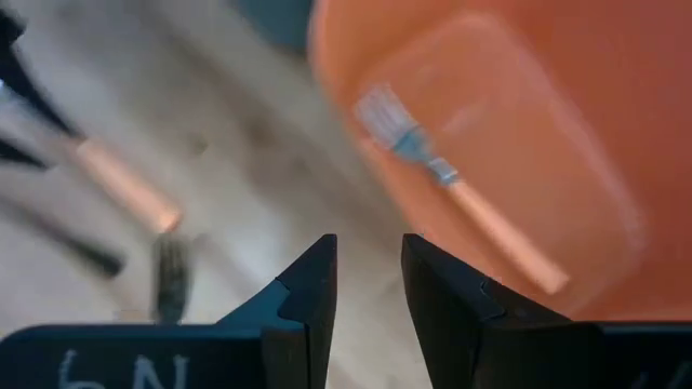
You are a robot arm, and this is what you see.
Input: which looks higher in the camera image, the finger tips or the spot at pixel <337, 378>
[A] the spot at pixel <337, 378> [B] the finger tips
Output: B
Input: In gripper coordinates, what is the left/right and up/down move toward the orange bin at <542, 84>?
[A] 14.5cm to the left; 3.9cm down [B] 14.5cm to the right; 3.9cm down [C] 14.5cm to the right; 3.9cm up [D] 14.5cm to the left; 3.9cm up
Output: C
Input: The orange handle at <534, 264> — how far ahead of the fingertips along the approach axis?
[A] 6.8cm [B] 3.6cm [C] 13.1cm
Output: C
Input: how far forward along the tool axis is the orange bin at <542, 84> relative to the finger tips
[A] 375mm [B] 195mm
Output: B
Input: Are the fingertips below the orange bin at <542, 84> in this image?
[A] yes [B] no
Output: A
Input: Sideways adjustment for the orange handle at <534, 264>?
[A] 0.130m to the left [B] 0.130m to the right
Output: B
